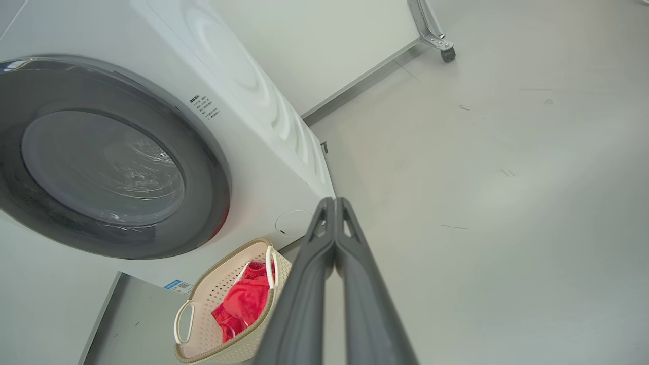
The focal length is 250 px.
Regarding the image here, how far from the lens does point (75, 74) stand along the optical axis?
13.15 inches

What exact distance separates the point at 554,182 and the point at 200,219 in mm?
738

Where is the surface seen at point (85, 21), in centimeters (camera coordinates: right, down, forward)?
(-34.5, -26.0, 33.2)

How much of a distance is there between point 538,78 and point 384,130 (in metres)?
0.432

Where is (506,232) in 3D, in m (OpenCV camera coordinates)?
(0.343, 0.059, 0.456)

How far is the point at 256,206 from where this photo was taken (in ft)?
2.047

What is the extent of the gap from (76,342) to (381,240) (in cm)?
128.2

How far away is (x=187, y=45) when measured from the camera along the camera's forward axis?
1.400 ft

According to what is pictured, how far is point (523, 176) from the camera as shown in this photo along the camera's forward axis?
49.7 cm

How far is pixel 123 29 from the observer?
35.3 centimetres

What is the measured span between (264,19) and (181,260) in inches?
33.31

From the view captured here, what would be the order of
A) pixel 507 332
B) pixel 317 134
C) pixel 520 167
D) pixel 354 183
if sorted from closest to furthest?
pixel 507 332
pixel 520 167
pixel 354 183
pixel 317 134

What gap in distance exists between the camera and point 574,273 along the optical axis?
1.209 ft

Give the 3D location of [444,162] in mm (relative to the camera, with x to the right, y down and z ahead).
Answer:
(311, -98, 633)

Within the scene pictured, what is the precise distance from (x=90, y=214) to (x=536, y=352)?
875mm

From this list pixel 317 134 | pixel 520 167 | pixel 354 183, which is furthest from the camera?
pixel 317 134

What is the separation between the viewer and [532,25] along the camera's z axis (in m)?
0.731

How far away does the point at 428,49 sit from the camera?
1.011 m

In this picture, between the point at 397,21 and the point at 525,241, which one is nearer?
the point at 525,241

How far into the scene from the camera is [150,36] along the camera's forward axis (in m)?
0.367

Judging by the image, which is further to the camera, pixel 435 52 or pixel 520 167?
pixel 435 52

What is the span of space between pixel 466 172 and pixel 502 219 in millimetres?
151
